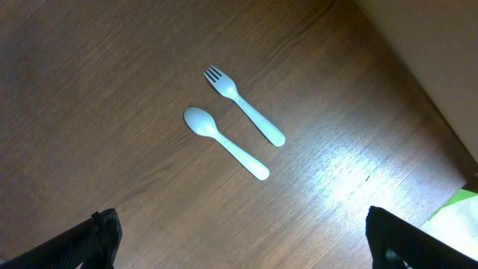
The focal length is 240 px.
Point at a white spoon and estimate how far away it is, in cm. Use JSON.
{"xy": [199, 120], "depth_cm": 35.3}
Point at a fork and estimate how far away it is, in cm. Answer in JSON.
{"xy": [219, 81], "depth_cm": 35.1}
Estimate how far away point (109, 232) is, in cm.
8.8
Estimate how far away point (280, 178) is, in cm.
38.5
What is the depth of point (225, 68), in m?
0.358
